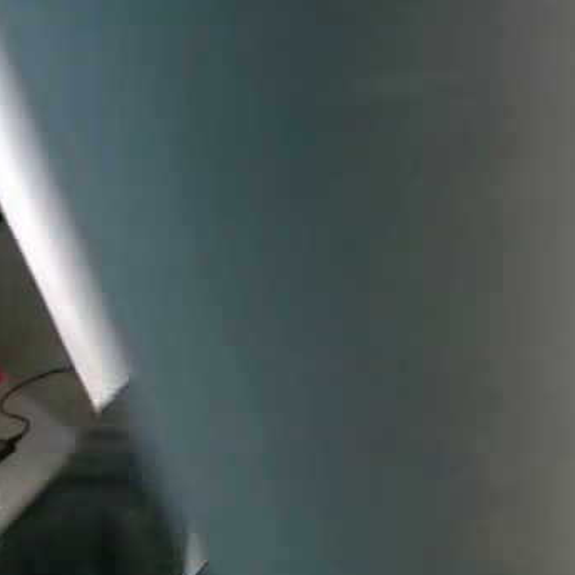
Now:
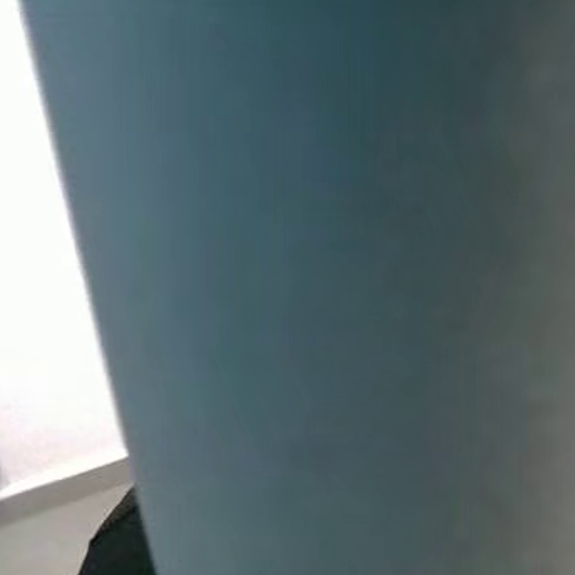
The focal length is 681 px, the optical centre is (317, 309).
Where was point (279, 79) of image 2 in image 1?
out of view
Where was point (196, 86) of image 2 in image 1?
out of view
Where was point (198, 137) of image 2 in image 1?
out of view
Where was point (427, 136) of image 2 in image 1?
out of view
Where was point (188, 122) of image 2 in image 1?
out of view
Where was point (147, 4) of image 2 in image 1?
out of view
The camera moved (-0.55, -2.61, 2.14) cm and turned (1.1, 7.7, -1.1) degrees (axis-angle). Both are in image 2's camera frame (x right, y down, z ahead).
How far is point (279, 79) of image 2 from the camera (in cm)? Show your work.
Match in image 1: out of view, so can't triangulate
Depth by eye ≈ 3.9 cm
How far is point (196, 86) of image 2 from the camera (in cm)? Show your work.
Match in image 1: out of view, so can't triangulate
Depth by eye ≈ 4.0 cm
